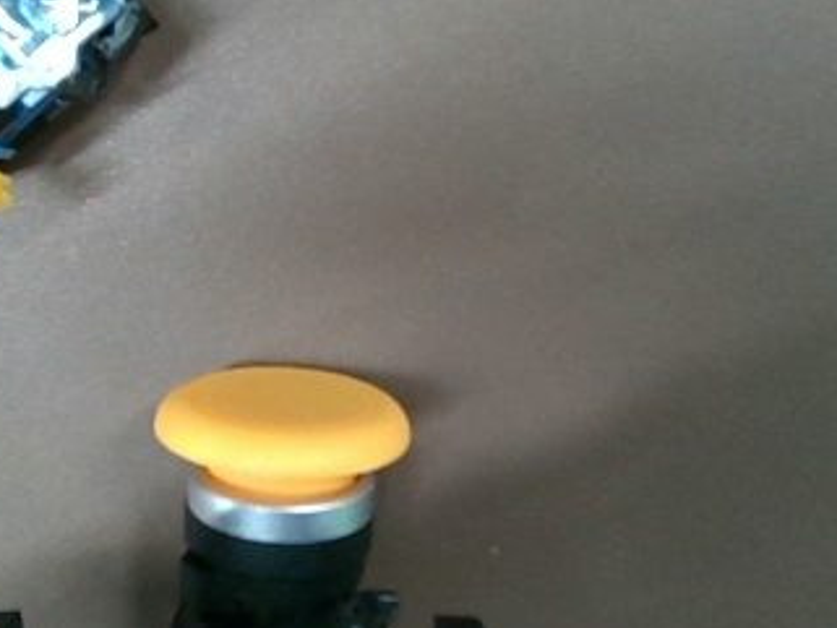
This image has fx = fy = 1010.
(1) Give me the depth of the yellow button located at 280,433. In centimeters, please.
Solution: 14.5
